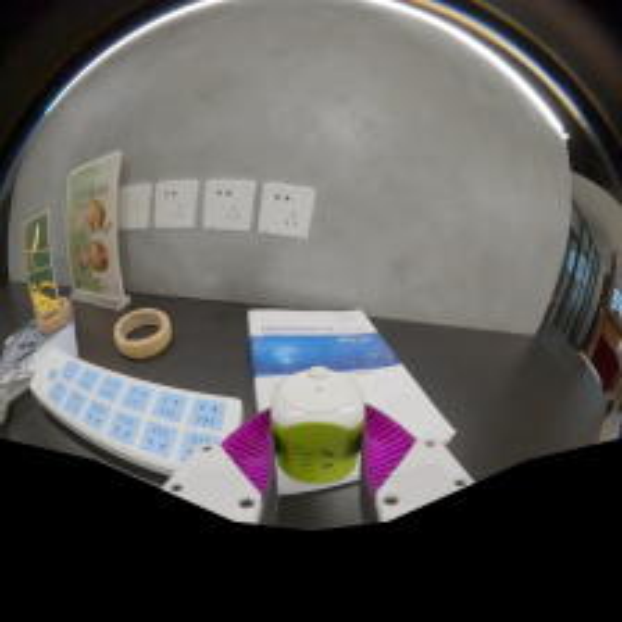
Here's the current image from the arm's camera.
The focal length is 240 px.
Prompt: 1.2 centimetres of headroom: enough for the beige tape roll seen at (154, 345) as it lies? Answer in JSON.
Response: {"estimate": false}

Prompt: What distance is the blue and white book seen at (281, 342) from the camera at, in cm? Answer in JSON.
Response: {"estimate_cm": 34.5}

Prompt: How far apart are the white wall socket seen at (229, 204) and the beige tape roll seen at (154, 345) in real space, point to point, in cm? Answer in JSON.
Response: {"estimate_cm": 25.6}

